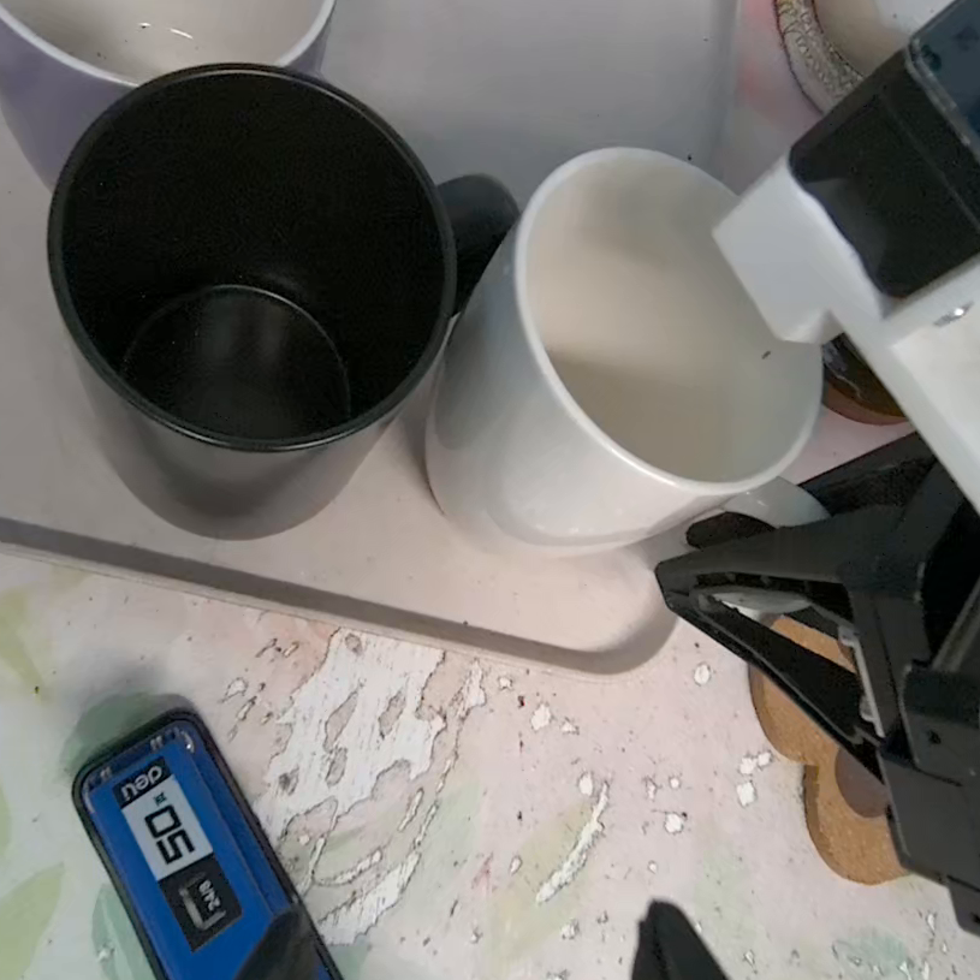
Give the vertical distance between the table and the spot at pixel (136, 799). 3.6 cm
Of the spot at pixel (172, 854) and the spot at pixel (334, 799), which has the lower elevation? the spot at pixel (334, 799)
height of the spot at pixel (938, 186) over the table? 17.7 cm
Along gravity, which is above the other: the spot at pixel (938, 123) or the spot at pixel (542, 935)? the spot at pixel (938, 123)
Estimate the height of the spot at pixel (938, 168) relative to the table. 17.8 cm
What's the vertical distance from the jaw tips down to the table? 15.8 cm
